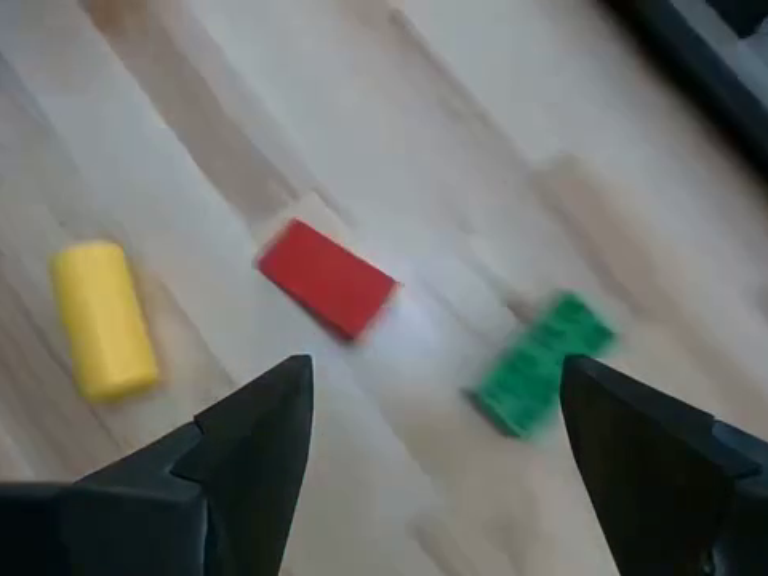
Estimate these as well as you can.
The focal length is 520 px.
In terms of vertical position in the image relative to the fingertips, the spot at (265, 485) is further down.
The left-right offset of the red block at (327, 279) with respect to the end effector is 4 centimetres left.
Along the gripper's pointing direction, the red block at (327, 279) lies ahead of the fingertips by 12 centimetres.
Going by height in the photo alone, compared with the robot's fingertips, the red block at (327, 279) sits higher.
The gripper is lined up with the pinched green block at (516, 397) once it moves 4 centimetres right and 6 centimetres down.
